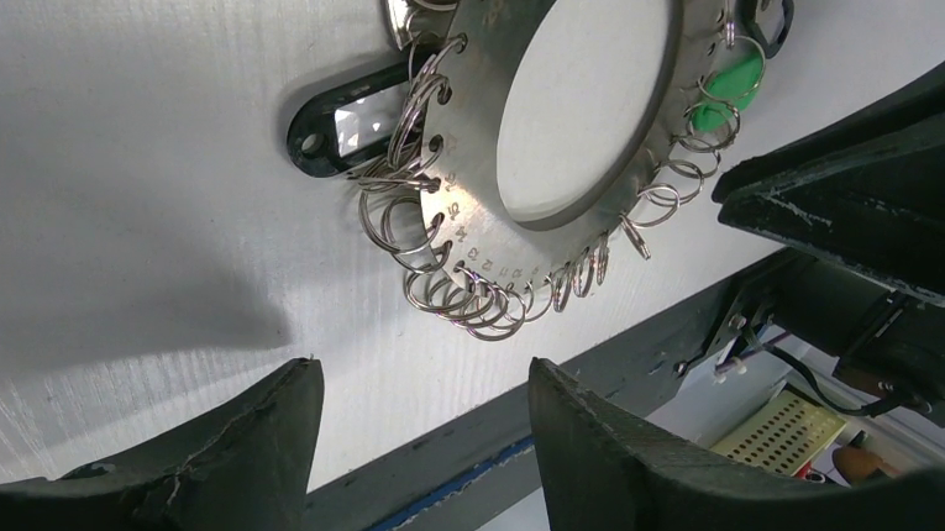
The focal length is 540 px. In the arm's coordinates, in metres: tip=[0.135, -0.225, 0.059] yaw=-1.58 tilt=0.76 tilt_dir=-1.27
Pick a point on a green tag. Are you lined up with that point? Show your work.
Green tag: pixel (739, 77)
Going straight down, the gripper lands at: (352, 311)
Gap right in the image ≈ 0.173 m
Gap up in the image ≈ 0.046 m
Image right, in the arm's axes = (cos(yaw), sin(yaw)) = (cos(-1.58), sin(-1.58)) = (-0.009, -1.000)
Image up, in the arm's axes = (-sin(yaw), cos(yaw)) = (1.000, -0.009)
Move = gap right × image right + gap up × image up = 0.173 × (-0.009, -1.000) + 0.046 × (1.000, -0.009) = (0.044, -0.173) m
New position = tip + move = (0.135, -0.225) + (0.044, -0.173) = (0.179, -0.398) m
Distance to move = √(0.044² + (-0.173)²) = 0.179 m
Lined up (within 0.02 m)? 0.179 ≥ 0.02, so no
